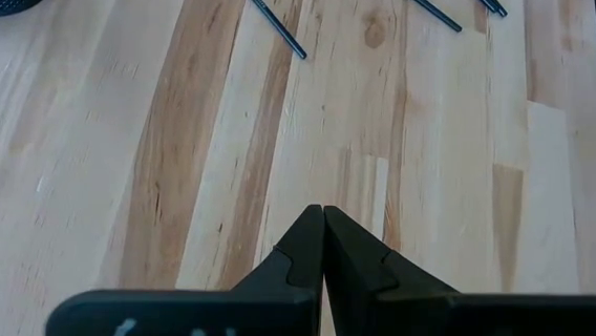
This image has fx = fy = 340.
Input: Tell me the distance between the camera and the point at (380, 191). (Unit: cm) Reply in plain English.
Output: 25.0 centimeters or so.
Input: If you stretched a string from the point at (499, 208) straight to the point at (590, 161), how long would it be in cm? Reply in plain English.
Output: They're about 11.7 centimeters apart.
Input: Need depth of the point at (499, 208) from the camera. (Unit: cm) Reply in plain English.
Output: The point at (499, 208) sits about 27.3 centimeters away.
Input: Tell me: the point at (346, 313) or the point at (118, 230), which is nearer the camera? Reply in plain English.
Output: The point at (346, 313), by the look of it.
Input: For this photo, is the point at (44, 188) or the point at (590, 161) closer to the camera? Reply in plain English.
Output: The point at (44, 188) is nearer the lens.
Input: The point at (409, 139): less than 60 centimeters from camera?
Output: yep
